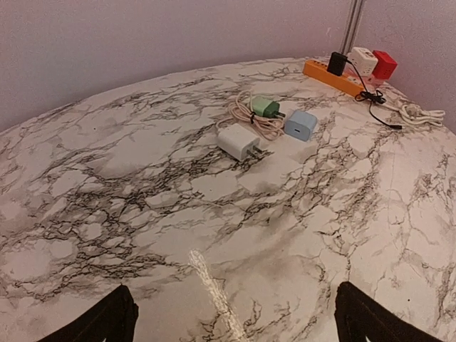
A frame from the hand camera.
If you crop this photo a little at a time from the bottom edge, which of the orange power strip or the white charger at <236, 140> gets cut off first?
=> The white charger
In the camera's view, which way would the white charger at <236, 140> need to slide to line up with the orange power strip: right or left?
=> Right
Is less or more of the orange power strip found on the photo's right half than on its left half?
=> More
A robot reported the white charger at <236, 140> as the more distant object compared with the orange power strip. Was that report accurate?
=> No
